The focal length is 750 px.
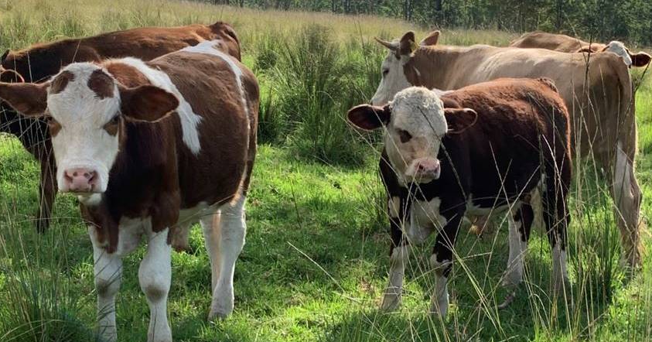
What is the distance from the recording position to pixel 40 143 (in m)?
5.74

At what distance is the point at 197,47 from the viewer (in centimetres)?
572

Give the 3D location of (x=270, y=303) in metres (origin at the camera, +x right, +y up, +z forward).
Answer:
(-0.38, -0.90, 5.09)

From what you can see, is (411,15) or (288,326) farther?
(411,15)

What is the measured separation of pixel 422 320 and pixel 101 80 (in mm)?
2483

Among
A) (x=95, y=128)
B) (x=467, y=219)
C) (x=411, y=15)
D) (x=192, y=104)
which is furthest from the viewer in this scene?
(x=411, y=15)

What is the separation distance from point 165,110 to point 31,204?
10.5ft

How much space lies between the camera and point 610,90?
261 inches

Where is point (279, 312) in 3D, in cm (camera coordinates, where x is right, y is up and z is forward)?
(-31, -94, 495)

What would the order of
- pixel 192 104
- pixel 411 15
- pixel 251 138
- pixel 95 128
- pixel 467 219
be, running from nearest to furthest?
pixel 95 128, pixel 192 104, pixel 251 138, pixel 467 219, pixel 411 15

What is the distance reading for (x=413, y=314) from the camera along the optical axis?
488 cm

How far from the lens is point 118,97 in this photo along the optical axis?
374cm

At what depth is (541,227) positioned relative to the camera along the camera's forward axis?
18.1 ft

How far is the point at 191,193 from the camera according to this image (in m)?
4.39

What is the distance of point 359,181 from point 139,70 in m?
3.65

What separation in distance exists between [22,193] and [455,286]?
3.74 m

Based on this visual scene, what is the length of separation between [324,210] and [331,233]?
21.1 inches

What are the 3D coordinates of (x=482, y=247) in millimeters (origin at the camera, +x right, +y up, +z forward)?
(1315, -642, 6350)

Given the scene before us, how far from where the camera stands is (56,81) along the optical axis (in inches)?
146

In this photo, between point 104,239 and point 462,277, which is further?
point 462,277

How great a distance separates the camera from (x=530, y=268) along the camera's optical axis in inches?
242

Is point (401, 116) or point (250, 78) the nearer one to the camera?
point (401, 116)

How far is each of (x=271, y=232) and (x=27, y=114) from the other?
279 centimetres
